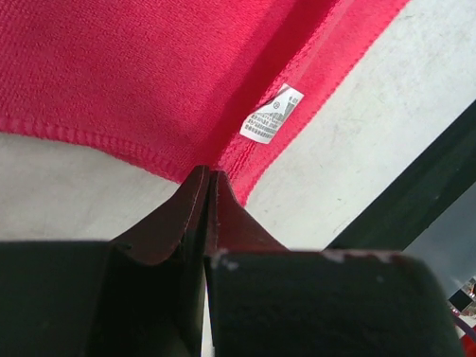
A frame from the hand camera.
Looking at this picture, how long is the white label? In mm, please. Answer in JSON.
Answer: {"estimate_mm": 26}
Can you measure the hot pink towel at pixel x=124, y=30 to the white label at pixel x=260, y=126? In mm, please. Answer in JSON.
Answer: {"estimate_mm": 64}
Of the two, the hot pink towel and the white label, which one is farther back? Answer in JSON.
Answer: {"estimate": "white label"}
